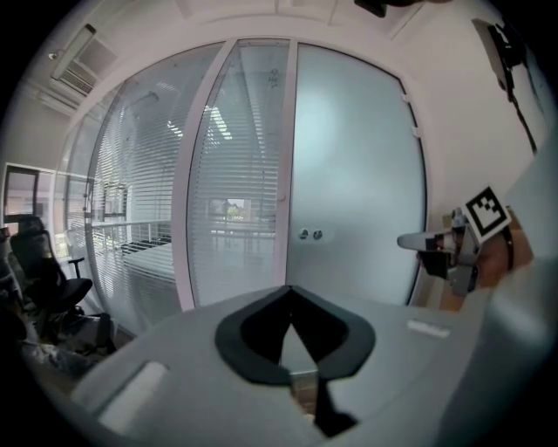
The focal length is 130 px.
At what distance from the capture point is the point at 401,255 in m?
0.571

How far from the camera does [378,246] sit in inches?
21.89

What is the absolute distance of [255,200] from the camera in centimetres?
49.1

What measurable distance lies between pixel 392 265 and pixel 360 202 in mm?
414

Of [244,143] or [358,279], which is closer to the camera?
[244,143]

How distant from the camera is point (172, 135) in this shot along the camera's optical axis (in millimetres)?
439

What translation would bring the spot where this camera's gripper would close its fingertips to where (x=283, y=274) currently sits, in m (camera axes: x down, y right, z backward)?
(0.159, -0.003, -0.392)

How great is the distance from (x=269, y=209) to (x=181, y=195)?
366 millimetres

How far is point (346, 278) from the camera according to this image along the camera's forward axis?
0.552 metres

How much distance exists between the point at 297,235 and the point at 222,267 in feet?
1.109

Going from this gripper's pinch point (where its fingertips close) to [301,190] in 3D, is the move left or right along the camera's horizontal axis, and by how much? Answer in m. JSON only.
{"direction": "right", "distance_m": 0.068}

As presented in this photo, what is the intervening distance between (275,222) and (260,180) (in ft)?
0.567

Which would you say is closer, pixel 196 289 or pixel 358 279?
pixel 196 289

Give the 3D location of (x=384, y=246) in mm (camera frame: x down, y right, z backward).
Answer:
(128, 517, -559)

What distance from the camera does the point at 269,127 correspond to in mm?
477

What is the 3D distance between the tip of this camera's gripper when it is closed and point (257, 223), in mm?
402

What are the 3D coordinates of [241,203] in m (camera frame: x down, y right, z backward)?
(-0.067, -0.159, -0.489)

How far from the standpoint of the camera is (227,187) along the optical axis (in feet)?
1.580

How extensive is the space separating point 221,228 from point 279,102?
0.607 meters

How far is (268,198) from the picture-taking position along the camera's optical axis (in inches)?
19.42

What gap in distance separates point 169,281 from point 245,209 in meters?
0.514

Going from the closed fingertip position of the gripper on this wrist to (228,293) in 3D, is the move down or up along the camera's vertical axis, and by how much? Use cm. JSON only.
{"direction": "down", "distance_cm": 26.2}

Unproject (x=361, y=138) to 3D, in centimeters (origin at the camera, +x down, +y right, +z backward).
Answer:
(-40.7, 38.6, -52.3)

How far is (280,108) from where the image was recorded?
0.473 meters
